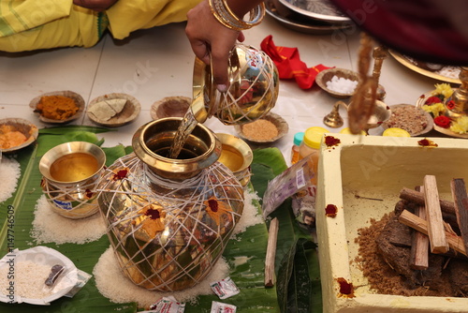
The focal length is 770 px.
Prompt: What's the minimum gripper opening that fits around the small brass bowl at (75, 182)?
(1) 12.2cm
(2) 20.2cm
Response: 1

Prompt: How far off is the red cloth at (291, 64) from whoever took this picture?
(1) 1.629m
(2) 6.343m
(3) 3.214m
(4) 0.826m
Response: 1

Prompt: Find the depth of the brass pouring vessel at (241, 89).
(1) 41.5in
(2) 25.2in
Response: 1

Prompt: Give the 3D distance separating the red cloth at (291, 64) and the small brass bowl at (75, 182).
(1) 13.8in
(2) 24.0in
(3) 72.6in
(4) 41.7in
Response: 2

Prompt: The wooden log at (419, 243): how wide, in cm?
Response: 2.4cm

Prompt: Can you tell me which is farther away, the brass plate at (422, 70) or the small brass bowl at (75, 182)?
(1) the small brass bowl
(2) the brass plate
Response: 2

